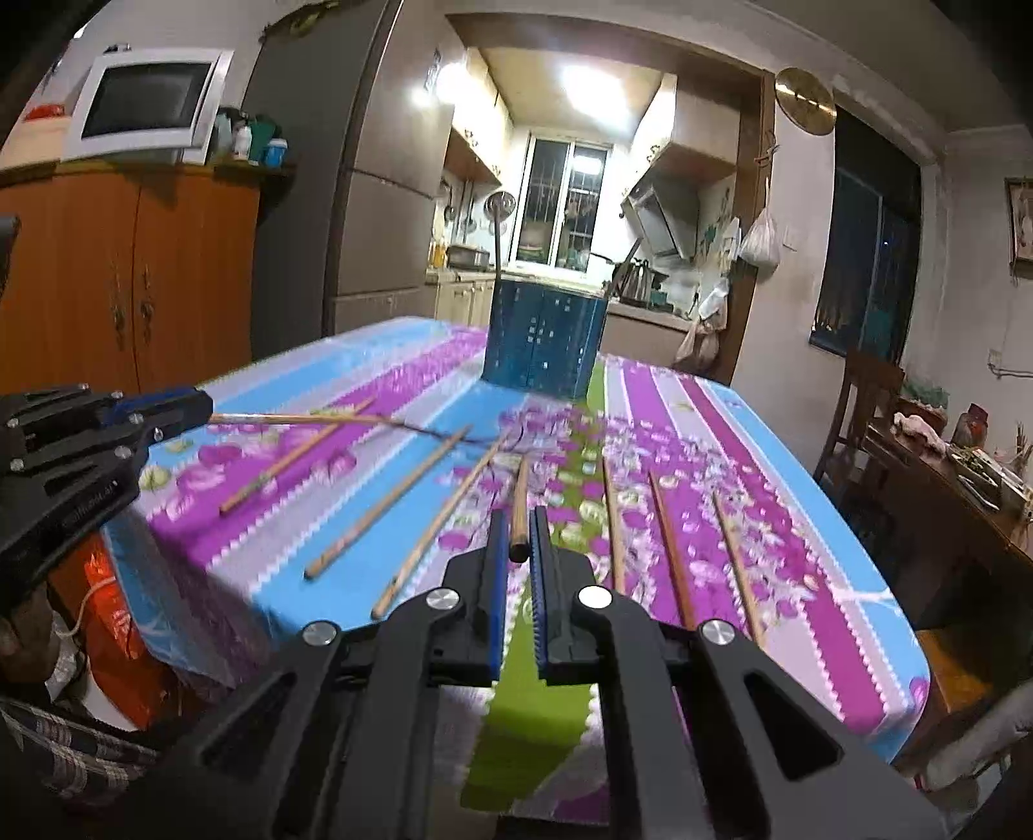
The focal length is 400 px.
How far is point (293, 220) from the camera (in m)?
0.876
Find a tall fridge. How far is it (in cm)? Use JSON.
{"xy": [342, 246], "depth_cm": 89.4}
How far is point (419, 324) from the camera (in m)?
0.855
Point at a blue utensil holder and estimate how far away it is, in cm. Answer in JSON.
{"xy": [543, 331], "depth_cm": 48.9}
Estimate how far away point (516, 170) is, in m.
3.197
